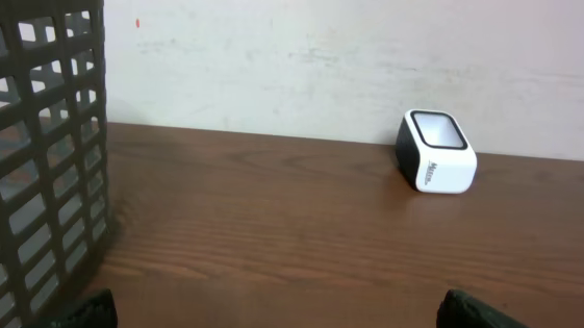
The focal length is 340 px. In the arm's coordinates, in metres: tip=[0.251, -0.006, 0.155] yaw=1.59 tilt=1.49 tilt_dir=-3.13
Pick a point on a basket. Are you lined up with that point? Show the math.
Basket: pixel (26, 218)
Where the gripper would land, going straight down: below the picture
Error right in the picture ≈ -0.140 m
Error up in the picture ≈ 0.094 m
Picture right, in the arm's axes = (cos(yaw), sin(yaw)) = (cos(1.59), sin(1.59)) = (-0.019, 1.000)
Picture up, in the arm's axes = (-sin(yaw), cos(yaw)) = (-1.000, -0.019)
Move = error right × picture right + error up × picture up = -0.140 × (-0.019, 1.000) + 0.094 × (-1.000, -0.019) = (-0.091, -0.142) m
Target = tip + move = (0.251, -0.006) + (-0.091, -0.142) = (0.160, -0.148) m
Length of the move = √((-0.091)² + (-0.142)²) = 0.169 m
Lined up (within 0.02 m)? 0.169 ≥ 0.02, so no
